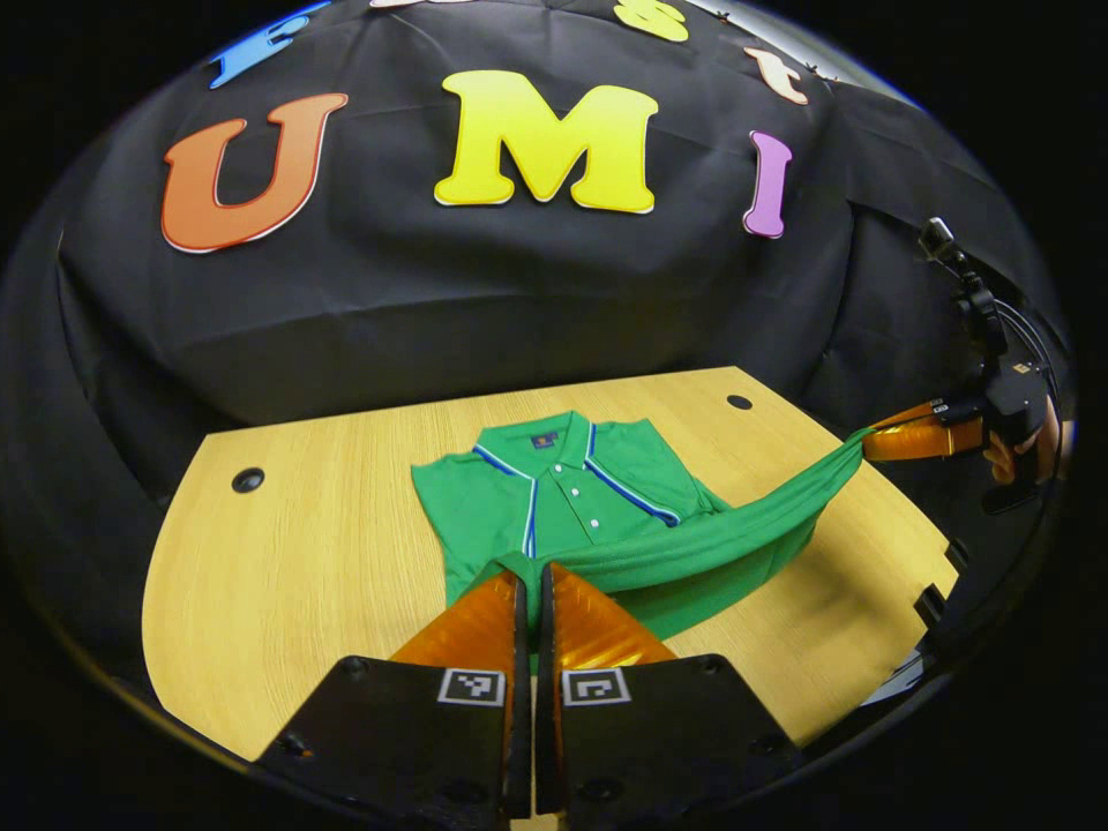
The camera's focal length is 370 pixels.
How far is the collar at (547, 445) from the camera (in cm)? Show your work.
Physical span ≈ 13.4 cm
Edges: (491, 457), (590, 436)
Apparent span = √((590 − 491)² + (457 − 436)²) = 101 px
Depth = focal length × physical span ÷ apparent span = 370 × 13.4 ÷ 101 = 49.1 cm
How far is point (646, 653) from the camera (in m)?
0.08
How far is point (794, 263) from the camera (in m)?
0.63
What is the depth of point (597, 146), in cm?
39.4
